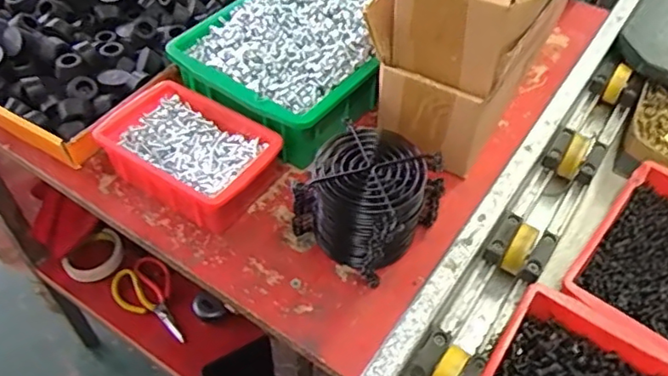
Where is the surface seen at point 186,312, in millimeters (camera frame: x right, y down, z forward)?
(-231, 195, 916)

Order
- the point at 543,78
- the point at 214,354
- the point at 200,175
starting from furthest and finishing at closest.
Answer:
the point at 214,354 > the point at 543,78 > the point at 200,175

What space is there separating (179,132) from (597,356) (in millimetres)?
406

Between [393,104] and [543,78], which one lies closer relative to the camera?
[393,104]

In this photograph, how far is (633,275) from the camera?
0.547 metres

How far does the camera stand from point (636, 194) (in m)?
0.584

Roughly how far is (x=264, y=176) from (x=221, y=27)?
0.539 ft

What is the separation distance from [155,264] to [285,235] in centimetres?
51.5

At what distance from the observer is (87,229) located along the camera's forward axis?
938mm

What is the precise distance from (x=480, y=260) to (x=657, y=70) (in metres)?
0.329

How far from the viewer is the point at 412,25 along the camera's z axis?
0.497 m

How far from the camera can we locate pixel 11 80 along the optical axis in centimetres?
58.4

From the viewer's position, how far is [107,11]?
0.675 meters

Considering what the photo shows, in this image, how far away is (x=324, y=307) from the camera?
46.6 cm

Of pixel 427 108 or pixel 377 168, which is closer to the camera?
pixel 377 168

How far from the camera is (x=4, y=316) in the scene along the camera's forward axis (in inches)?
49.48

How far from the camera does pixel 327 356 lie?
443mm

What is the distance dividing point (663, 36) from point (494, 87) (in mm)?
327

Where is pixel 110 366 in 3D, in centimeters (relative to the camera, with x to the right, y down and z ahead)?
(-45.0, 35.9, 118.1)

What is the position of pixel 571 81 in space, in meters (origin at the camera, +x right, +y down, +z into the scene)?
(0.259, -0.116, 0.637)

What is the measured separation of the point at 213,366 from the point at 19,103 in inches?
18.11

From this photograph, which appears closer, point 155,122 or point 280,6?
point 155,122

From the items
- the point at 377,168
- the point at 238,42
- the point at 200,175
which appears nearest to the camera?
the point at 377,168
